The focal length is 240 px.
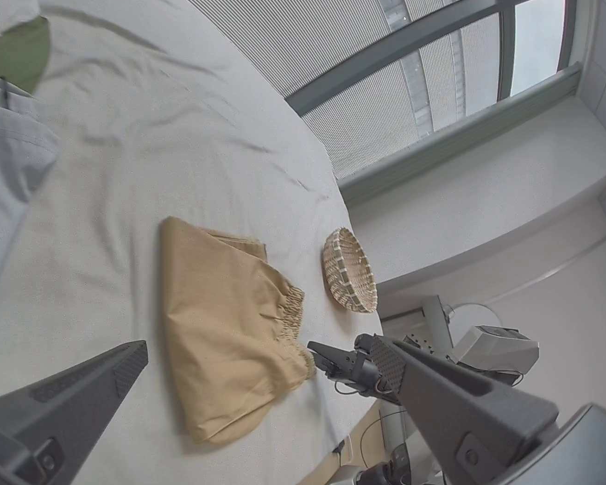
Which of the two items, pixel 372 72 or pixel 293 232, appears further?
pixel 372 72

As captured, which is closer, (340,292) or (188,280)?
(188,280)

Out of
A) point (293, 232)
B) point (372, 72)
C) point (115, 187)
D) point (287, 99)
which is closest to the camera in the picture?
point (115, 187)

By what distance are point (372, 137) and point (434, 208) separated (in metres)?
0.792

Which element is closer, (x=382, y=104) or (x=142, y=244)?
(x=142, y=244)

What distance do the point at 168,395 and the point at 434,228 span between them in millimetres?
2109

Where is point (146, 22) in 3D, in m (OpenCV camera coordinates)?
(-0.324, -0.494, 0.325)

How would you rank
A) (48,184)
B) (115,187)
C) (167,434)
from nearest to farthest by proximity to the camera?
(48,184)
(167,434)
(115,187)

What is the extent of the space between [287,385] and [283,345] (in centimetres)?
6.0

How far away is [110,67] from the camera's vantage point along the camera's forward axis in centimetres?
23.3

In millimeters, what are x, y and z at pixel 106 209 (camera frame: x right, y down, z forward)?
(-210, -34, 202)

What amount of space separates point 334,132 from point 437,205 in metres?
1.065

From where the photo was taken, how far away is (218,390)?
22.1 centimetres

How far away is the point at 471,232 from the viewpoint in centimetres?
177.1

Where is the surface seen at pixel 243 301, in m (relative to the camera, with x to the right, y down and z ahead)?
(-0.081, 0.085, 0.328)

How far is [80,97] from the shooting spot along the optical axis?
18.7cm

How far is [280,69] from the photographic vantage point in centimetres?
114.5

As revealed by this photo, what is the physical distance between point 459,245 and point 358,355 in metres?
1.846

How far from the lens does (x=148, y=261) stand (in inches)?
9.27

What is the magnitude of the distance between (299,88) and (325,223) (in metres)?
0.962

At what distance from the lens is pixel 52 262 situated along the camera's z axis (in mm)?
140

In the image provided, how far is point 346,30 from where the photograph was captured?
1.019 m

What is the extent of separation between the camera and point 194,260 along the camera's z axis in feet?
0.890
